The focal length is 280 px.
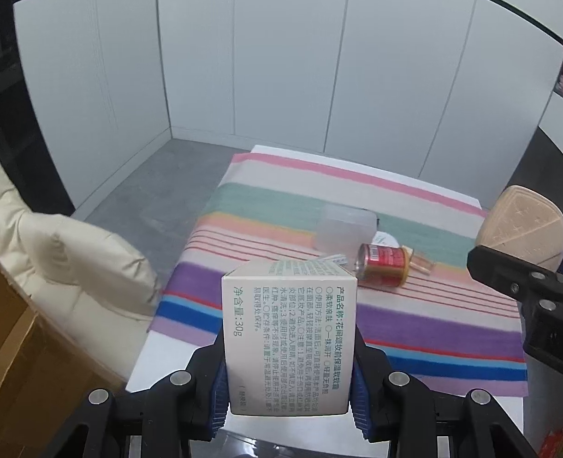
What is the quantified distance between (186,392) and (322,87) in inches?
48.71

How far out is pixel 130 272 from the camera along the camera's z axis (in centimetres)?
32.9

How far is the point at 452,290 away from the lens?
1.252 ft

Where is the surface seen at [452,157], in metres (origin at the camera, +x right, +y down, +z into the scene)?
(0.760, -0.337, 1.078)

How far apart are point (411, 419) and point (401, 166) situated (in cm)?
132.6

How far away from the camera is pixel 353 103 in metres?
1.10

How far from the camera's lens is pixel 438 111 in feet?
3.19

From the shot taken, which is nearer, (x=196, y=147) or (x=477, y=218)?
(x=477, y=218)

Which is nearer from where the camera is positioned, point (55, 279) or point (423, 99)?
point (55, 279)

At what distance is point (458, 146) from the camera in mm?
1033

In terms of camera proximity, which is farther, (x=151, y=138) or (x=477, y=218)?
(x=151, y=138)

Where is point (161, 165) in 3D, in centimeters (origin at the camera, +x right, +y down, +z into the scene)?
(-62.2, -33.7, 135.5)

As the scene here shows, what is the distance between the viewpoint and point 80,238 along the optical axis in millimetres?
325

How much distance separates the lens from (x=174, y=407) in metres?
0.06

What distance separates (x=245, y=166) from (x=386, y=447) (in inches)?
20.98

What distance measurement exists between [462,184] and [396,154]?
14.12 inches

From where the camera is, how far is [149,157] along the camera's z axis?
1408mm
